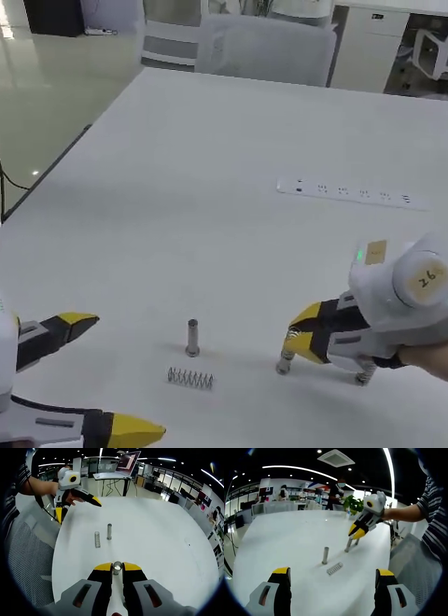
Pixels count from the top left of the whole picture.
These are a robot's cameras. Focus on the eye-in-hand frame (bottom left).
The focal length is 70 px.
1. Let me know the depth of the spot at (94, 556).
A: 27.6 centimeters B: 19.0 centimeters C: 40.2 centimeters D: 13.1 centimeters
B
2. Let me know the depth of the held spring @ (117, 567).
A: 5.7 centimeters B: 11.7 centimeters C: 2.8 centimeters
B
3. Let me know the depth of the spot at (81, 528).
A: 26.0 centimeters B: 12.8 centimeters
A
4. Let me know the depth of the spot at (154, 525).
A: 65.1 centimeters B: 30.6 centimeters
B
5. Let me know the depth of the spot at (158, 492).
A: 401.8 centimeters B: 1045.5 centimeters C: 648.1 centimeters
A
